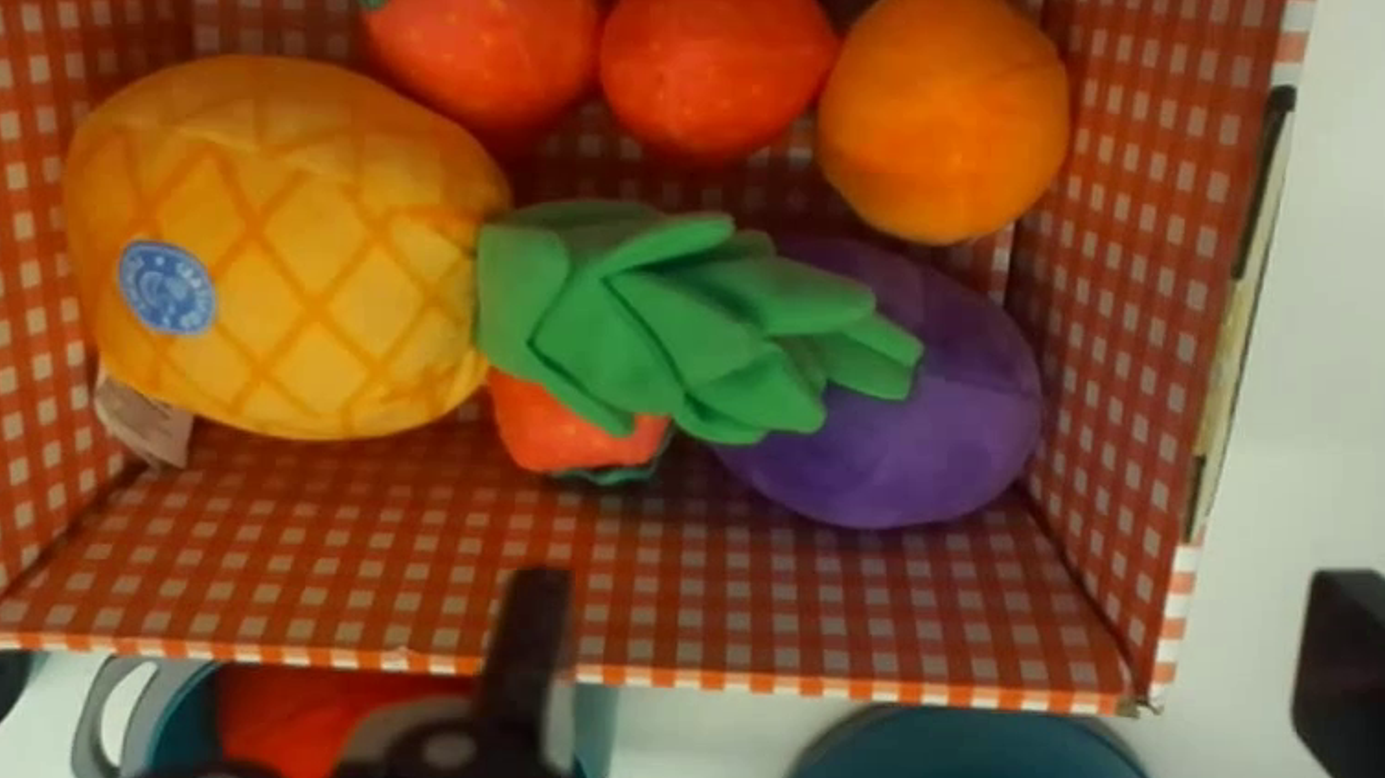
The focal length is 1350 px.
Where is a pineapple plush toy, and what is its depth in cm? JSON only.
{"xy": [289, 243], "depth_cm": 26.4}
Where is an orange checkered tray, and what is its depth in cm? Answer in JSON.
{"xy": [670, 598], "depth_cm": 30.6}
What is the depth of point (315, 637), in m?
0.293
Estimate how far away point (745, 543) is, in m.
0.323
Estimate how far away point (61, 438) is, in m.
0.311
